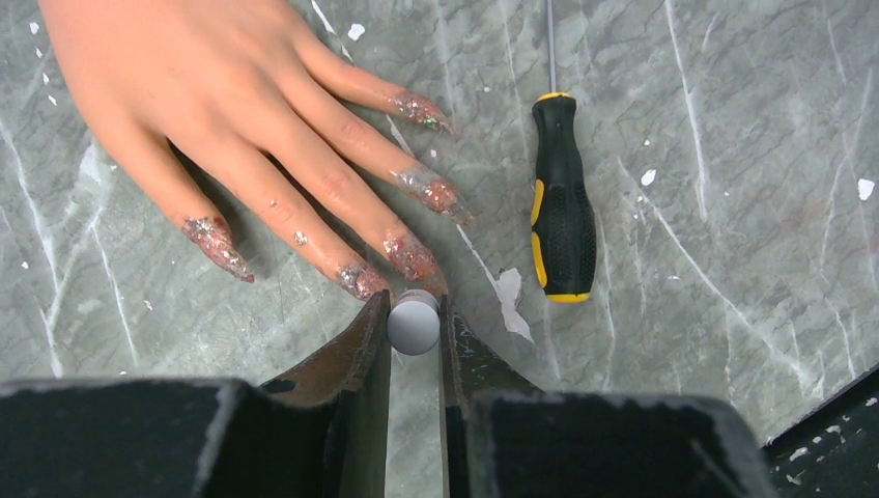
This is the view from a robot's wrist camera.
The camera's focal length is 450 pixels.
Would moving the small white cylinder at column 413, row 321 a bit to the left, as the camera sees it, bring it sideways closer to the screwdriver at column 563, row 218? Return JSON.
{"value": "no"}
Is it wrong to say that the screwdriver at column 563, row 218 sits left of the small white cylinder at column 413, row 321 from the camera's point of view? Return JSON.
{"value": "yes"}
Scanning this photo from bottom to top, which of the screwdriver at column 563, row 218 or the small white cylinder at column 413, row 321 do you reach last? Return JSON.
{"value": "the screwdriver"}
